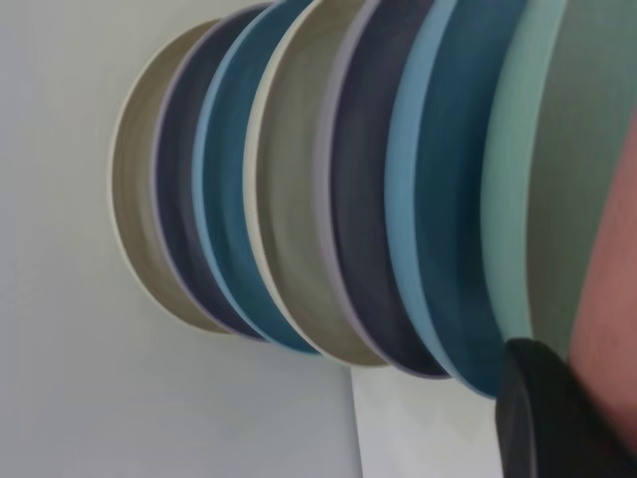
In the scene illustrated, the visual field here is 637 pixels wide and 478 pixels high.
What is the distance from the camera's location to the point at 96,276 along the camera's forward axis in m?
0.35

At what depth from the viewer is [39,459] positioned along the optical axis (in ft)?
1.08

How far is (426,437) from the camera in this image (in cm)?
45.3

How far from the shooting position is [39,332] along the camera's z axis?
332 millimetres

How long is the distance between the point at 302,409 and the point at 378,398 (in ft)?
0.21

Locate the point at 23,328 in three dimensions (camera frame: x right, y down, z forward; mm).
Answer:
(-160, 43, 327)

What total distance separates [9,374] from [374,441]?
0.904 ft

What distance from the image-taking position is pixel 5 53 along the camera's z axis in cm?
32.3

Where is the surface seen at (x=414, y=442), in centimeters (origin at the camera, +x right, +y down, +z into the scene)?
(6.7, 14.8, 46.1)

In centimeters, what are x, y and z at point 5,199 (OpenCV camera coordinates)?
(-16.7, -2.4, 32.3)

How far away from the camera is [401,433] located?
46.7 centimetres

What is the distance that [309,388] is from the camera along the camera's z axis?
1.495ft

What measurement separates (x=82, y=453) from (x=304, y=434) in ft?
0.53

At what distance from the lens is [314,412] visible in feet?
1.51

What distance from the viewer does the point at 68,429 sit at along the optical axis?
13.38 inches
